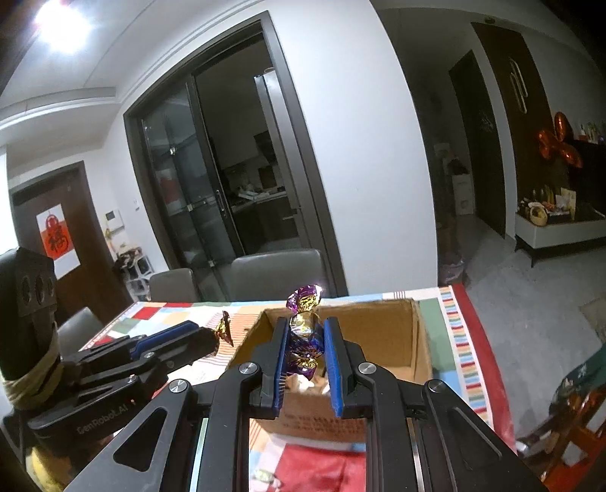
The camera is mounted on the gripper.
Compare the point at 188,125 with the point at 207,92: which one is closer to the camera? the point at 188,125
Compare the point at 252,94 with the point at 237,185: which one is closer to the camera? the point at 252,94
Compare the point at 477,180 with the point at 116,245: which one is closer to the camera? the point at 116,245
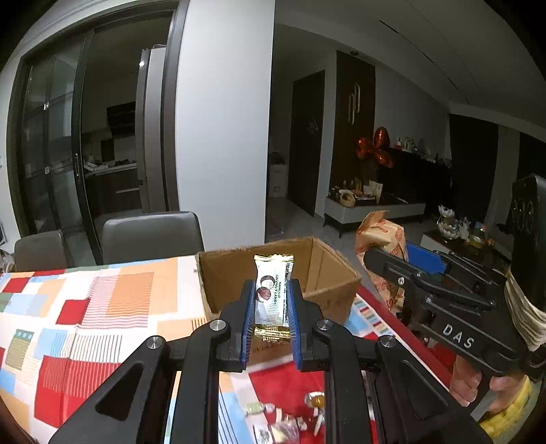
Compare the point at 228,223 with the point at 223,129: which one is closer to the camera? the point at 223,129
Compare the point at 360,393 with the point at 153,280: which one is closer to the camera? the point at 360,393
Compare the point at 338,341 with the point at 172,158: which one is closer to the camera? the point at 338,341
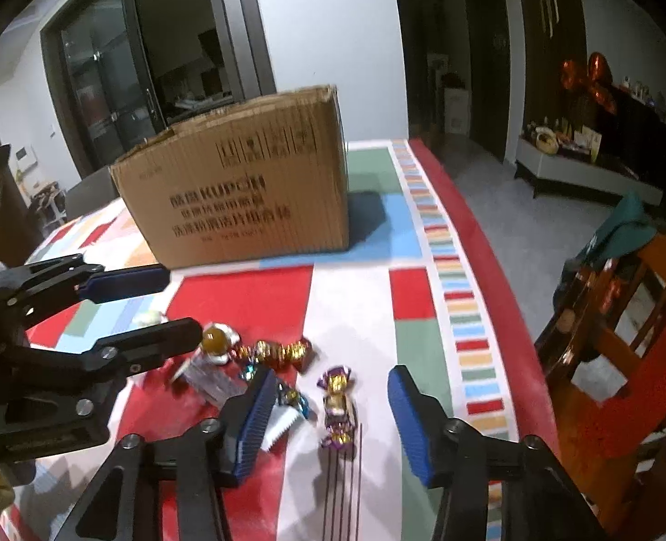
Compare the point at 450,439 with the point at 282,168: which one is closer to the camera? the point at 450,439
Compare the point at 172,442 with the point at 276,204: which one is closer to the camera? the point at 172,442
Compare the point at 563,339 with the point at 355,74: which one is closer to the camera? the point at 563,339
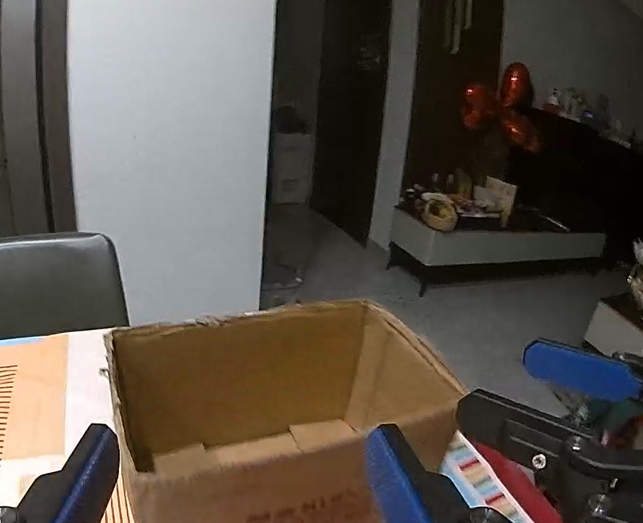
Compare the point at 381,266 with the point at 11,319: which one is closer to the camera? the point at 11,319
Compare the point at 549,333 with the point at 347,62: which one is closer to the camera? the point at 549,333
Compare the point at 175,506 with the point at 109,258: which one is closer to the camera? the point at 175,506
